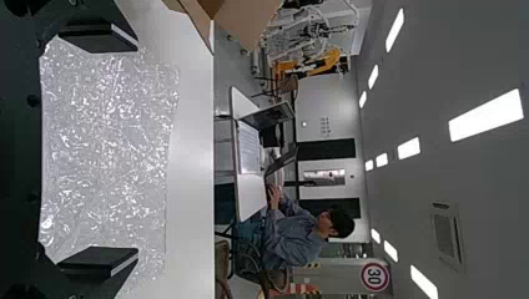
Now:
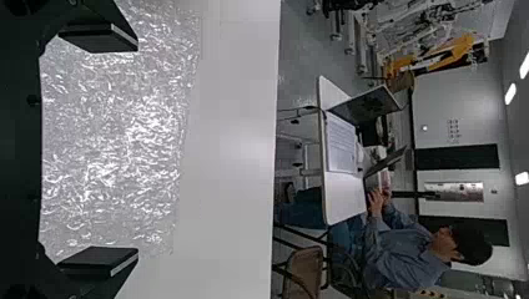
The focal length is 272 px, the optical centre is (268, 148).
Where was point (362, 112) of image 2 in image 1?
[266, 121]
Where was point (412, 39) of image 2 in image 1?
[296, 46]
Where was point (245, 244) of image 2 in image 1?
[197, 254]
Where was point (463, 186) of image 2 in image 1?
[331, 173]
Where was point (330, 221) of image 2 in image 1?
[242, 217]
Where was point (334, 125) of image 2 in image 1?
[244, 132]
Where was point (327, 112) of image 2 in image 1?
[239, 121]
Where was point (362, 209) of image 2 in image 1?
[264, 203]
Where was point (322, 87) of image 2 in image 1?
[234, 98]
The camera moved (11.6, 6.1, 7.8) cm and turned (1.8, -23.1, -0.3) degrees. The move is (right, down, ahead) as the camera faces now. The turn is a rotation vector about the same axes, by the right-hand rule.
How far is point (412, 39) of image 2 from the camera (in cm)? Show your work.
Same point in image 1: (296, 46)
Lens distortion: small
Corrected for the turn = (296, 46) rotated by (-1.8, 23.1, 0.3) degrees = (418, 43)
Shift in x = 418 − 412 = 6 px, too small to triangulate
Depth by eye ≈ 444.2 cm
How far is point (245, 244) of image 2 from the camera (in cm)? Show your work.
Same point in image 1: (197, 254)
Lens distortion: small
Corrected for the turn = (197, 254) rotated by (-1.8, 23.1, 0.3) degrees = (308, 261)
Shift in x = 308 − 245 = 63 px
Pixels from centre = 308 − 268 = 40 px
Depth = (focal length × move right − pixels from centre × move ahead) / shift = (272 × 11.6 − 40 × 7.8) / 63 = (3155.2 − 312) / 63 = 2843.2 / 63 = 45.1 cm
